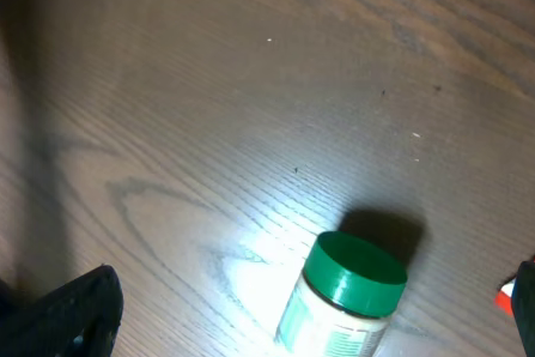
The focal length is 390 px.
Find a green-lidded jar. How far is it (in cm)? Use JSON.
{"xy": [352, 283], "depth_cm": 23.1}
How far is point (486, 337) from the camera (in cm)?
27.3
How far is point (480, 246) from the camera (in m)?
0.27
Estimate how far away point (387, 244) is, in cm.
28.9
